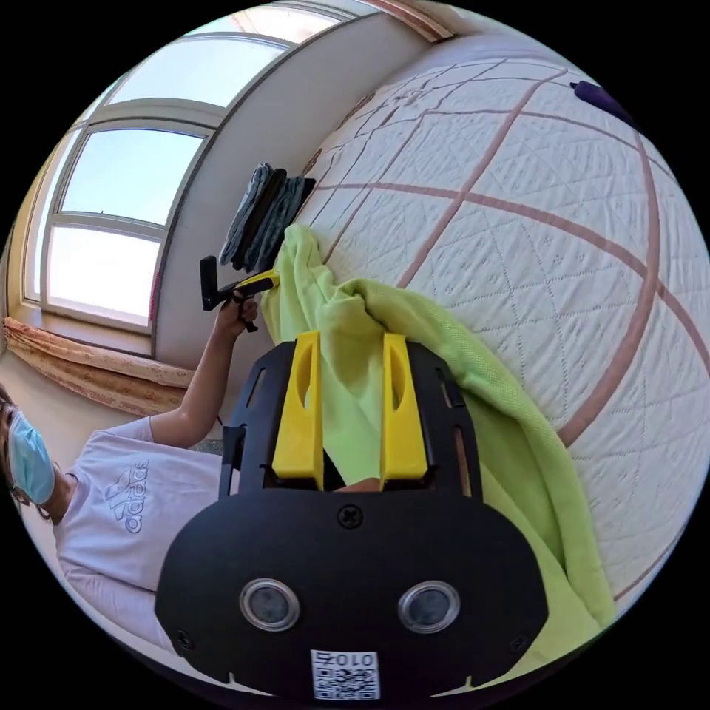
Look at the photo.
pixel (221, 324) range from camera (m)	0.439
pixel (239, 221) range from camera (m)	0.510
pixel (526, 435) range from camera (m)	0.091
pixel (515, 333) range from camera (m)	0.109
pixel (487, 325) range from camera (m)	0.125
